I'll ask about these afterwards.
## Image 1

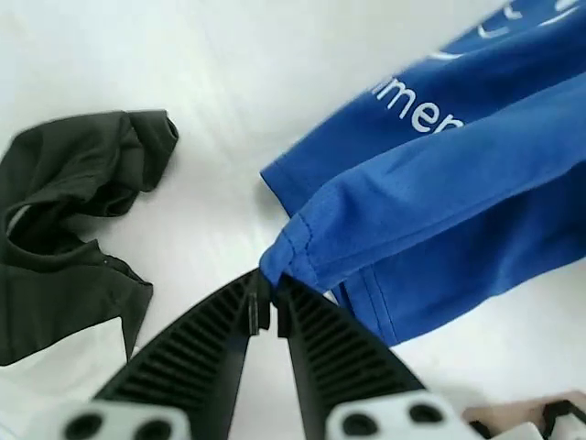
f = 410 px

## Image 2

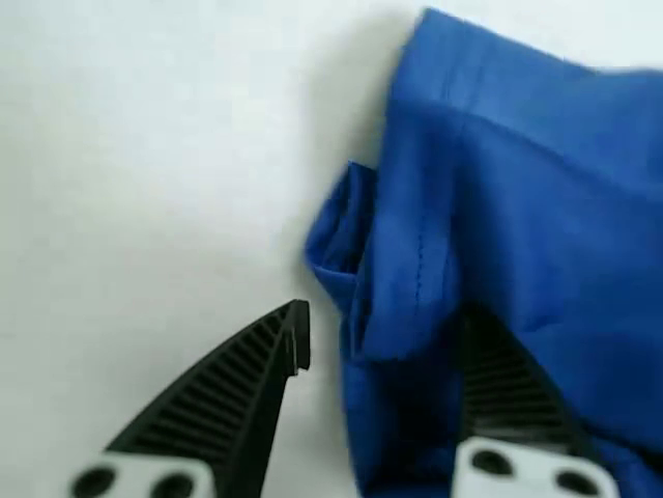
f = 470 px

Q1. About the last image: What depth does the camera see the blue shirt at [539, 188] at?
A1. around 122mm

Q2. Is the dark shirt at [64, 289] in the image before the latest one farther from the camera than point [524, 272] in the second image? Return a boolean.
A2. true

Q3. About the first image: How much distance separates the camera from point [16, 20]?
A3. around 274mm

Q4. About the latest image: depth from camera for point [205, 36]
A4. around 138mm

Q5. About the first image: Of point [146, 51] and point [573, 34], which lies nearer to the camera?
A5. point [573, 34]

